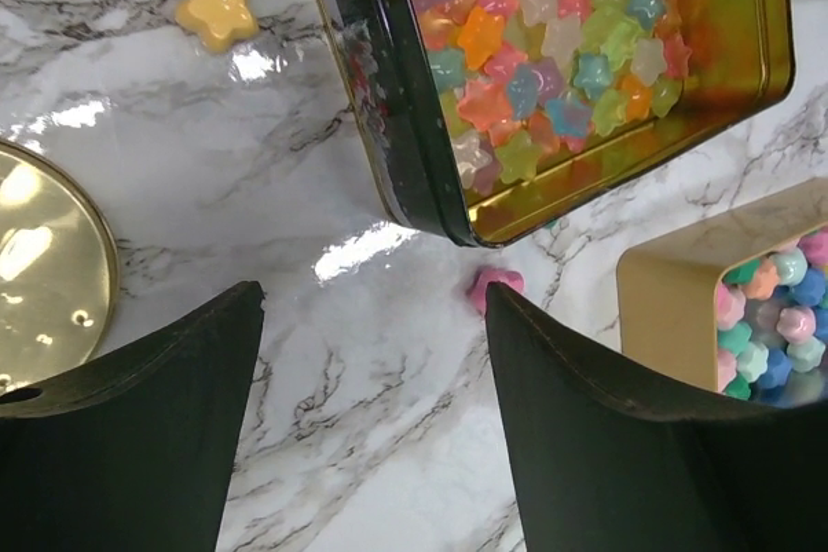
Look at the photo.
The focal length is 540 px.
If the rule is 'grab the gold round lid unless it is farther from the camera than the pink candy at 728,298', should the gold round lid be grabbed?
Yes.
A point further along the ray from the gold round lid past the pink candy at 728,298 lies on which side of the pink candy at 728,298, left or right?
Right.
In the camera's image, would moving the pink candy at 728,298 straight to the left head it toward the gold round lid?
Yes.
